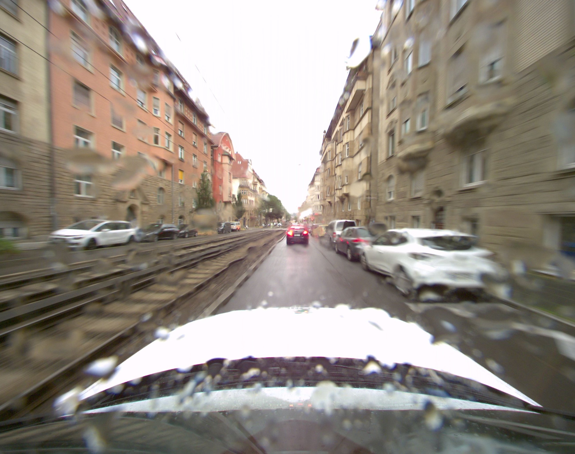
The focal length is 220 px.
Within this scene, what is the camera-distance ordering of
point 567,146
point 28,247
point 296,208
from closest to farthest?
point 567,146, point 28,247, point 296,208

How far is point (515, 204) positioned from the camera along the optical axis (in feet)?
22.1

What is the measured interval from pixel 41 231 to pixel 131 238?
195 inches

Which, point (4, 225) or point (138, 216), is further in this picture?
point (138, 216)

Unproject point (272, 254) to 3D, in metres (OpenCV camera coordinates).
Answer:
(-1.03, 1.51, 11.50)

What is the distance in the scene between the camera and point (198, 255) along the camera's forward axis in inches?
400

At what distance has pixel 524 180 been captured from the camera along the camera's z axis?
6507mm

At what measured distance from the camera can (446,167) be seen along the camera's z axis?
32.3ft

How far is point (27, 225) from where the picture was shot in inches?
522

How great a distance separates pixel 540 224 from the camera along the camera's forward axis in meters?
6.09

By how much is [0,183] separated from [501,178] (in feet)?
77.5

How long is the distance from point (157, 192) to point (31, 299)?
973 inches

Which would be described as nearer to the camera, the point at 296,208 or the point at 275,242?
the point at 275,242

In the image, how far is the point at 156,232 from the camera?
17542 mm

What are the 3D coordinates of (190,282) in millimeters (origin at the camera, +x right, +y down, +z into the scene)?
(-2911, 1602, 6203)

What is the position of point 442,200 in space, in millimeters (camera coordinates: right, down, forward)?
(6964, -1162, 9923)

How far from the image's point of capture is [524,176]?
6.51 m

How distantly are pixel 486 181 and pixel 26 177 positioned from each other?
2350cm

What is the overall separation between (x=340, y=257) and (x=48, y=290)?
31.7 feet

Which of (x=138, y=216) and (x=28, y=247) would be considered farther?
(x=138, y=216)

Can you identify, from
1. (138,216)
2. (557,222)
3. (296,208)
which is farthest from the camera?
(296,208)

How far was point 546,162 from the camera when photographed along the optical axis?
233 inches

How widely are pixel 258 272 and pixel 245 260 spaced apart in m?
2.38
